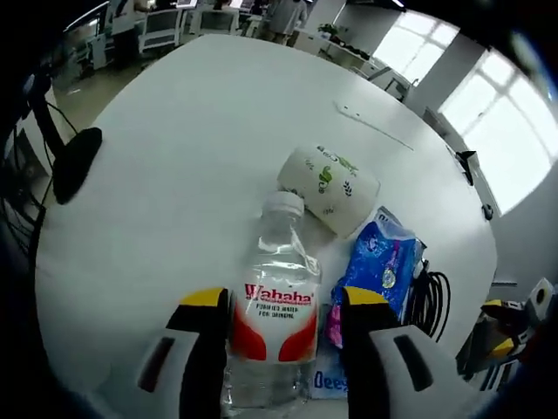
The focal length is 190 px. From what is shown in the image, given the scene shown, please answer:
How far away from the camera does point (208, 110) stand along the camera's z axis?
21.8 cm

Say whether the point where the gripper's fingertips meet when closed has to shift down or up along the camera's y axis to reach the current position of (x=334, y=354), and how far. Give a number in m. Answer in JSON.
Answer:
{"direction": "down", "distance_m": 0.066}

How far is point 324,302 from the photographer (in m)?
0.147

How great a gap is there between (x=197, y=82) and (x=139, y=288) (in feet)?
1.074

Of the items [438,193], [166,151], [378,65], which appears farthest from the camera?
[378,65]

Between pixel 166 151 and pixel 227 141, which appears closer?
pixel 166 151

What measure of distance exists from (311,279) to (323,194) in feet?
0.243

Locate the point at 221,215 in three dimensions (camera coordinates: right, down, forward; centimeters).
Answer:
(-5.6, 0.6, 15.7)

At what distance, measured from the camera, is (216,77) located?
0.272m

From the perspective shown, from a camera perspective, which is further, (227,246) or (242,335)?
(227,246)

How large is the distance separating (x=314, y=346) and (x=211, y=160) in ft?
0.616

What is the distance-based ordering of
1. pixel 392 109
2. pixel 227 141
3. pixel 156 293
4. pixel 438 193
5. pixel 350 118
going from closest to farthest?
pixel 156 293, pixel 227 141, pixel 350 118, pixel 438 193, pixel 392 109

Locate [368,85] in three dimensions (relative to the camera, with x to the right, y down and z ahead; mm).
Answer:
(387, -568, 649)

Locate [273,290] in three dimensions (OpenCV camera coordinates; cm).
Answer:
(-0.6, 4.2, 8.8)

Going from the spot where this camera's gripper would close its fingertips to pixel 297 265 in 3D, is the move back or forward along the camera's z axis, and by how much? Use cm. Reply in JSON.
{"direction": "back", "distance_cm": 2.2}

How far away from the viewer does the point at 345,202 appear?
5.64 inches

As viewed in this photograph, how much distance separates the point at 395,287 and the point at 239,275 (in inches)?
5.69

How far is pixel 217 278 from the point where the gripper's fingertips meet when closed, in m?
0.051

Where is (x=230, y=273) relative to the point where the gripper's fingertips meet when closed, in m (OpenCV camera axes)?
(-0.040, 0.001, 0.012)

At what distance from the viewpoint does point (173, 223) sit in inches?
5.42

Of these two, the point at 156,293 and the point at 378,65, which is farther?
the point at 378,65

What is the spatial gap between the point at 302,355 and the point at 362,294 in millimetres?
48

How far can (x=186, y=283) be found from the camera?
0.393ft

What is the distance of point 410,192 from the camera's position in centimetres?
29.4

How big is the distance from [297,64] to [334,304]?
626 mm

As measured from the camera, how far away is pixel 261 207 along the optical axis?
0.570 ft

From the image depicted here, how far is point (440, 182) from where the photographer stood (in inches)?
16.55
